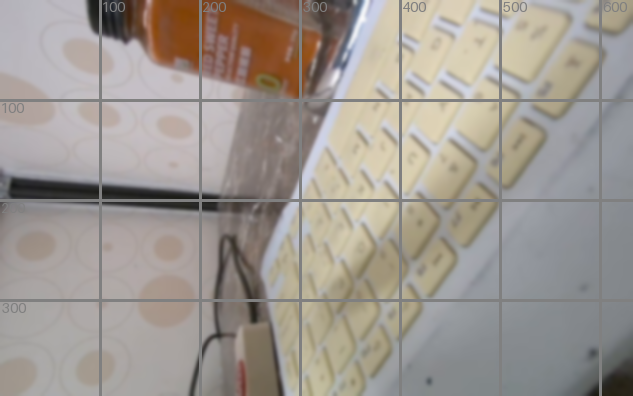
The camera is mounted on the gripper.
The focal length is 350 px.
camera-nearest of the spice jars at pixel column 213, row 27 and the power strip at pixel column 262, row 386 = The spice jars.
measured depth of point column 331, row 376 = 12 centimeters.
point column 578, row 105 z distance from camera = 7 centimeters.
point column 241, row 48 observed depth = 19 centimeters.
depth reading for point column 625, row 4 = 6 centimeters.
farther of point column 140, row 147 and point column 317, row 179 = Point column 140, row 147.
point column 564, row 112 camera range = 7 centimeters.
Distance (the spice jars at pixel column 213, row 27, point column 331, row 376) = 16 centimeters.
